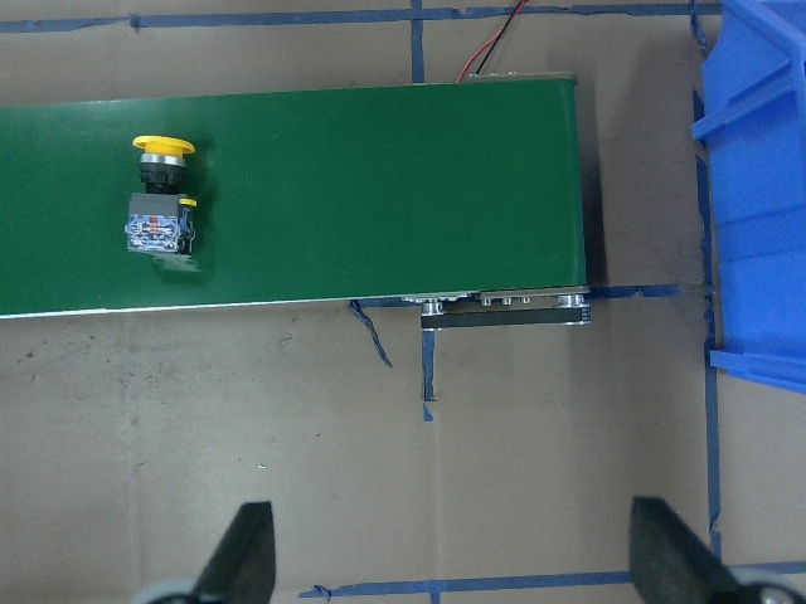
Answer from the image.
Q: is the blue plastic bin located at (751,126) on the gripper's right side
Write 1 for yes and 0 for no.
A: 1
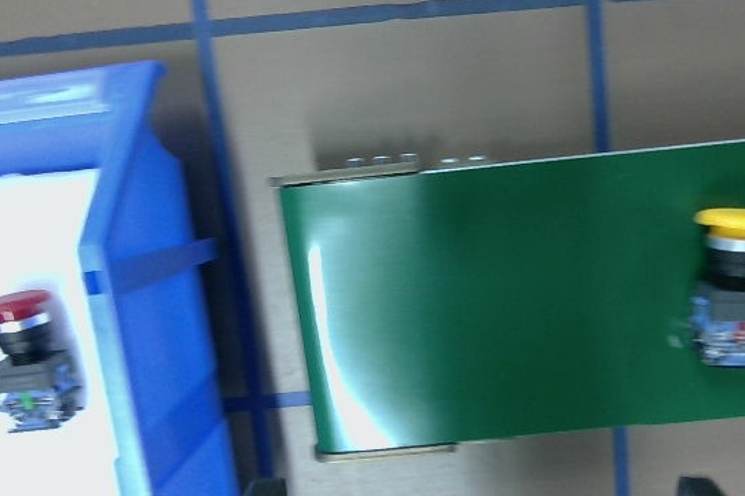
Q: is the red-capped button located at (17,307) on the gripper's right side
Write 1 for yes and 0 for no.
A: 0
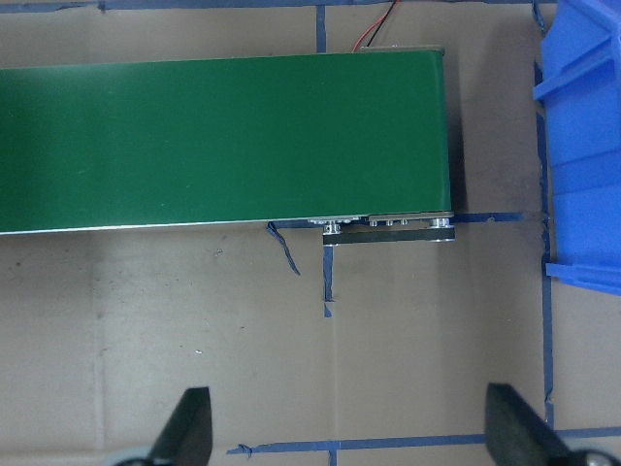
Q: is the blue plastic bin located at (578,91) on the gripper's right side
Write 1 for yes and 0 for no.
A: 1
